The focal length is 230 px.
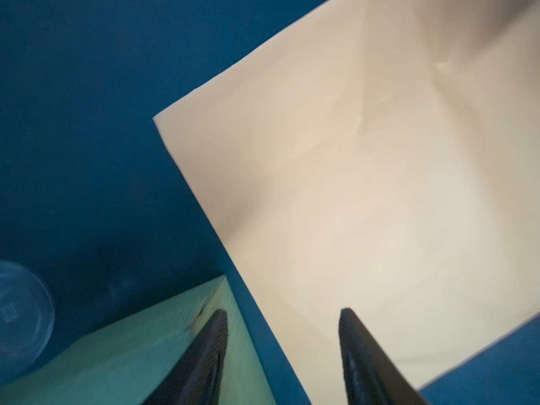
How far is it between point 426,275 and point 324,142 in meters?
0.126

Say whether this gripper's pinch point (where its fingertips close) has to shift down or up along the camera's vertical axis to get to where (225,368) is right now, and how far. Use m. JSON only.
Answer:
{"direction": "down", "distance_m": 0.026}

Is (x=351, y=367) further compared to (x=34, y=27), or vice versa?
(x=34, y=27)

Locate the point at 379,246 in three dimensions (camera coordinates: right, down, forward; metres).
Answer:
(0.086, 0.032, 0.171)

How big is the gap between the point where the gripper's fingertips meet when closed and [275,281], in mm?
83

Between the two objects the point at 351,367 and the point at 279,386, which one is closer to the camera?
the point at 351,367

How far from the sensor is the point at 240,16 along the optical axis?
170 mm

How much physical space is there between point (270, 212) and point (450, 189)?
139 mm

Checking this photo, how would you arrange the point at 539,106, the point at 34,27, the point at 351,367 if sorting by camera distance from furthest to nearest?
1. the point at 34,27
2. the point at 539,106
3. the point at 351,367

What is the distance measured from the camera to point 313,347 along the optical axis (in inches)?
7.09

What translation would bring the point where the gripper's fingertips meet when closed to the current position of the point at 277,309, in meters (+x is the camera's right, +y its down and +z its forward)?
(0.000, 0.030, 0.084)

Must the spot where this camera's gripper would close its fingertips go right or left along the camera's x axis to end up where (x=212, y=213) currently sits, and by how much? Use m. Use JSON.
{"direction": "left", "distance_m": 0.050}

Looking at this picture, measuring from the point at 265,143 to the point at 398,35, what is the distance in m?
0.125

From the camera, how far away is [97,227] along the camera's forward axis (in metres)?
0.183

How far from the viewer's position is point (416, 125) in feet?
0.536

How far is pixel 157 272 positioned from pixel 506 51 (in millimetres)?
310

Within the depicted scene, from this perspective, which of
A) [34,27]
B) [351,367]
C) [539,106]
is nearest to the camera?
[351,367]

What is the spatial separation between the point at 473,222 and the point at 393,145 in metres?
0.085

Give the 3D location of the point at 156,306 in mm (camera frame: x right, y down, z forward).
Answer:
(-83, 72, 174)

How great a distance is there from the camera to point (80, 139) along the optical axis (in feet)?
0.594

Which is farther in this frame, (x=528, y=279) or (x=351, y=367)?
(x=528, y=279)

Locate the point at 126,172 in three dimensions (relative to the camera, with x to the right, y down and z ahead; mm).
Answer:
(-109, -21, 180)

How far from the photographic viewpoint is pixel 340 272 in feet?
0.573

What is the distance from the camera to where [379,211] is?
0.169 m

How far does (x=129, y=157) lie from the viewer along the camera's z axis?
7.07 inches

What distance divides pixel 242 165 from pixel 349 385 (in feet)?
0.452

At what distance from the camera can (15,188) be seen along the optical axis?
185 mm
